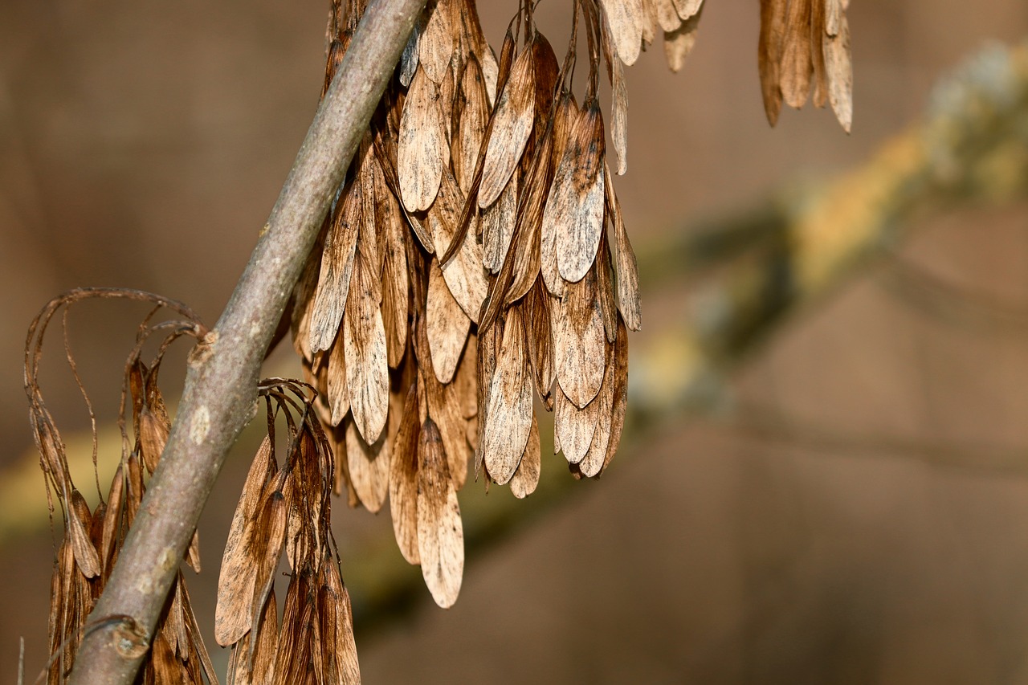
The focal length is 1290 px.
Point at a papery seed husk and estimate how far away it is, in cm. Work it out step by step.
Location: (241, 556)
Edges: (224, 645), (265, 437)
Span in pixels = √((265 - 224)² + (645 - 437)²) = 212 px
True span ≈ 3.7 cm
Distance = focal length · true span / span in pixels = 1290 · 3.7 / 212 = 22.5 cm
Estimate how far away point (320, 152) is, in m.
0.216
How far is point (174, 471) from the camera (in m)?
0.214
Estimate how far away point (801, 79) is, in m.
0.265
